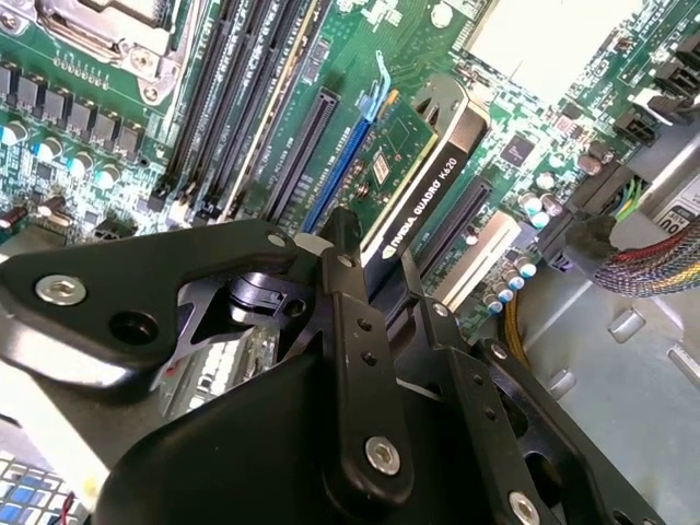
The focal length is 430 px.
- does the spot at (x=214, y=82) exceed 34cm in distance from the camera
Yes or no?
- no
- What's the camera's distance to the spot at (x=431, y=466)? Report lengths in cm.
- 7.5cm
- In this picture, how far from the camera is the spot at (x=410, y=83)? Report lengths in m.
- 0.181m
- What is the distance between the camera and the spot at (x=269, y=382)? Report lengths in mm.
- 75mm
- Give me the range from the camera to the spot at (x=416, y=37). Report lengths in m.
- 0.173m
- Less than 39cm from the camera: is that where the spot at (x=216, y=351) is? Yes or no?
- yes
